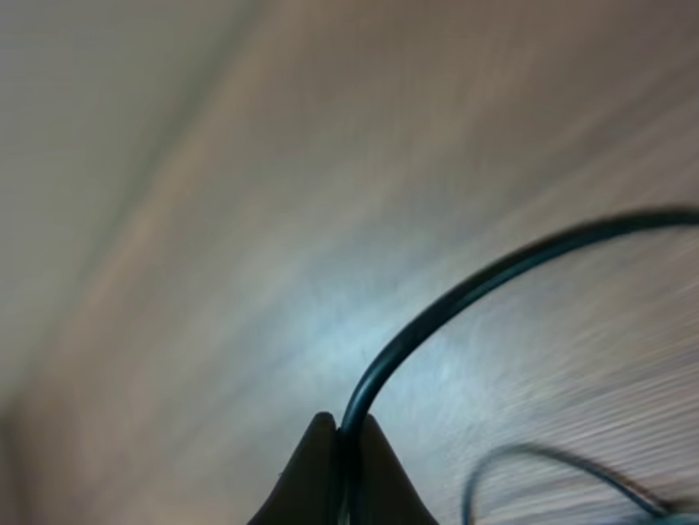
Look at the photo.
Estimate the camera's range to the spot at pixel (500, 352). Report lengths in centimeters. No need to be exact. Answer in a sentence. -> Its depth is about 26 cm.
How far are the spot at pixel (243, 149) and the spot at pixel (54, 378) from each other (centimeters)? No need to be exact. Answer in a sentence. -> The distance is about 51 cm.
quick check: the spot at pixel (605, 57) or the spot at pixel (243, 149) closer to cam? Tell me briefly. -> The spot at pixel (605, 57).
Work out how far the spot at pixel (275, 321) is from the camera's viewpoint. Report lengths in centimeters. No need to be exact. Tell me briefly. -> Maybe 37 cm.
